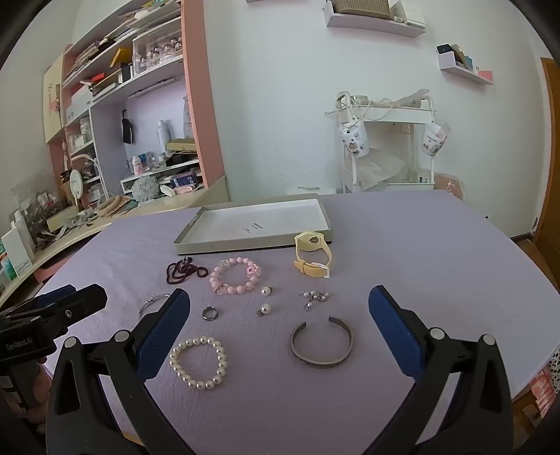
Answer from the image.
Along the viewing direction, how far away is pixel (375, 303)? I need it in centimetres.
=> 9.6 cm
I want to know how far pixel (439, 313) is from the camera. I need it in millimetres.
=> 196 mm
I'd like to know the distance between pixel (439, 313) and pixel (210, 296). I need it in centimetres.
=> 30.8 cm
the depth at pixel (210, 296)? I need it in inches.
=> 11.2 in
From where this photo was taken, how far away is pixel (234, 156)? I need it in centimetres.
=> 100.2 cm
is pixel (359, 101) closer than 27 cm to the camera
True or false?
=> false
